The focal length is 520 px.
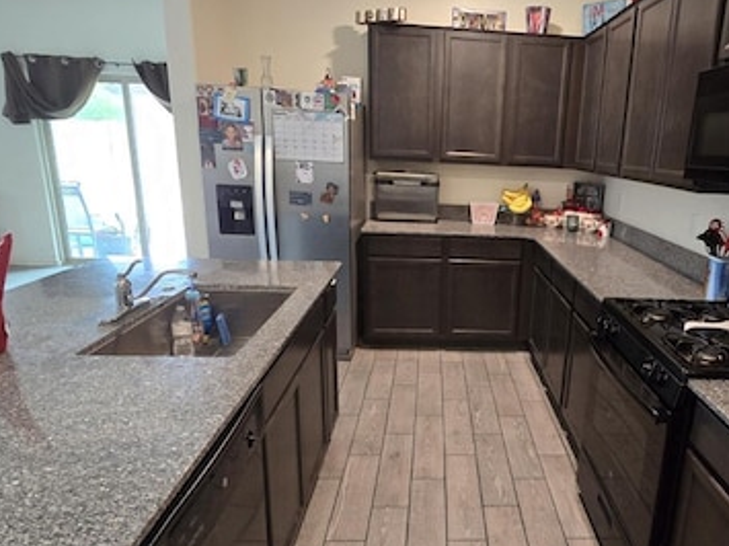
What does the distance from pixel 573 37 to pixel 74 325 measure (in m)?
3.39

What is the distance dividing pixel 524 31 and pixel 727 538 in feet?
12.2

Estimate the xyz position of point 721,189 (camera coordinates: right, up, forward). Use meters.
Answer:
(1.27, 0.30, 1.66)

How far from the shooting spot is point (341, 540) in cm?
200

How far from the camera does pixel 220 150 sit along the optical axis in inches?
141

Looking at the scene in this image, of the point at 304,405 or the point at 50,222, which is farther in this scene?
the point at 50,222

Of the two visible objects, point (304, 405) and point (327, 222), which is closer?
point (304, 405)

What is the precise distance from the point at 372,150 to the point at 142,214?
380 cm

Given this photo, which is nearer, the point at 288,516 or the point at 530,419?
the point at 288,516

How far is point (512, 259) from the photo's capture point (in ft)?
11.7

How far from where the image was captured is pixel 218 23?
158 inches

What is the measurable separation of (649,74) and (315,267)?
184 centimetres

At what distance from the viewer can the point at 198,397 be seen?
128 cm

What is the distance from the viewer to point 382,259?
3.72m

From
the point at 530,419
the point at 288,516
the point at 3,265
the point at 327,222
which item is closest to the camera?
the point at 3,265

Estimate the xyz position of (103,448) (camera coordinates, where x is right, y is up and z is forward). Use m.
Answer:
(-0.46, -0.33, 1.09)

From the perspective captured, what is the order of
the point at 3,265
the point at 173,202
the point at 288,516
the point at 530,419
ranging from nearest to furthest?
the point at 3,265 < the point at 288,516 < the point at 530,419 < the point at 173,202

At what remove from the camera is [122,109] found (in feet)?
21.7

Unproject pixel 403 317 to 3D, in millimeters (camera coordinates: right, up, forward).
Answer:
(321, -329, 3784)

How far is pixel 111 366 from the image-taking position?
4.83ft

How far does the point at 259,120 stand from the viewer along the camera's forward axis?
11.5 ft

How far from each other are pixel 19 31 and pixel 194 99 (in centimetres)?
382

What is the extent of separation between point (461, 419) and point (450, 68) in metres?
2.41
